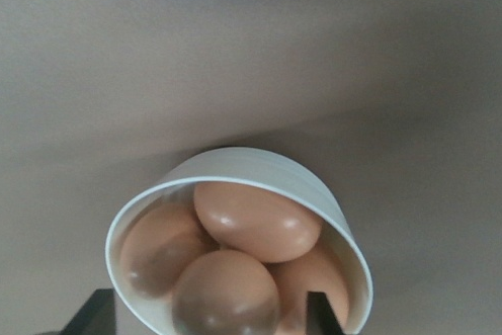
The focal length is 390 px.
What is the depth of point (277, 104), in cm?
17.5
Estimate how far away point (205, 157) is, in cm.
18.1
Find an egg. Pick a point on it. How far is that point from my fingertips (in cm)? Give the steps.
Where the fingertips would meet: pixel (213, 307), depth ≈ 16.4 cm
Egg: pixel (225, 308), depth ≈ 14.4 cm
Ahead = object depth - fingertip depth = 14.4 - 16.4 = -2.0 cm
Right of the fingertips ≈ 0.6 cm
Down from the fingertips ≈ -0.7 cm
Straight-line distance = sqrt(ahead^2 + right^2 + down^2) = sqrt((-2.0)^2 + 0.6^2 + (-0.7)^2) = 2.2 cm
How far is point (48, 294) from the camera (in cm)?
28.5
